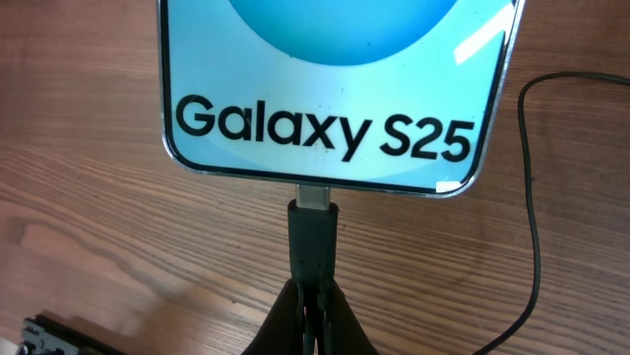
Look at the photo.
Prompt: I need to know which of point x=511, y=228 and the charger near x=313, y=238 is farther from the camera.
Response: Point x=511, y=228.

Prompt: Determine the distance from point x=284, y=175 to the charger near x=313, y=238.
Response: 21 mm.

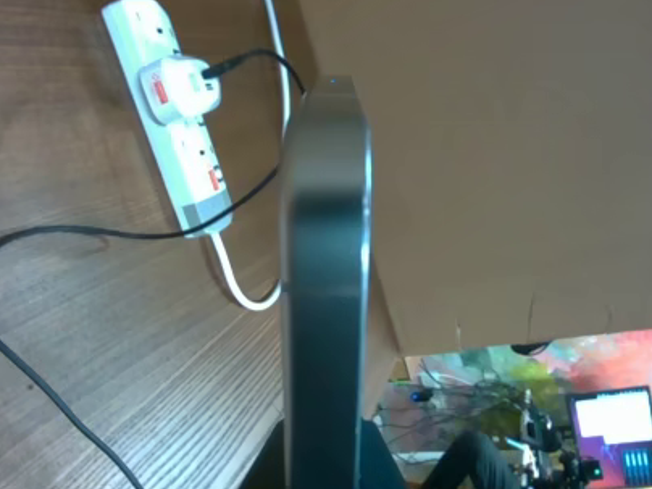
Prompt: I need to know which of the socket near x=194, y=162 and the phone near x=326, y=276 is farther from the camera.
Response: The socket.

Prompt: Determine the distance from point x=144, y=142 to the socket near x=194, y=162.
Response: 44 mm.

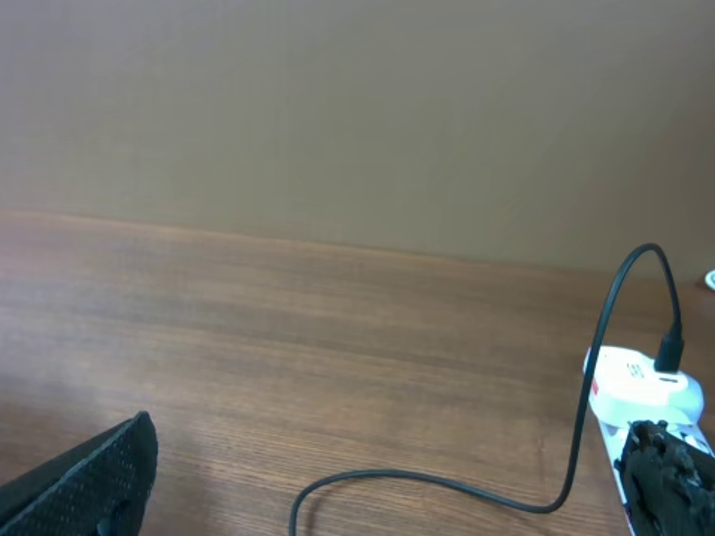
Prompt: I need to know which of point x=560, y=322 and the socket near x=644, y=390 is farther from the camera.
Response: Point x=560, y=322.

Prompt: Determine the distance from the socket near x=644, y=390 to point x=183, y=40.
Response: 605 mm.

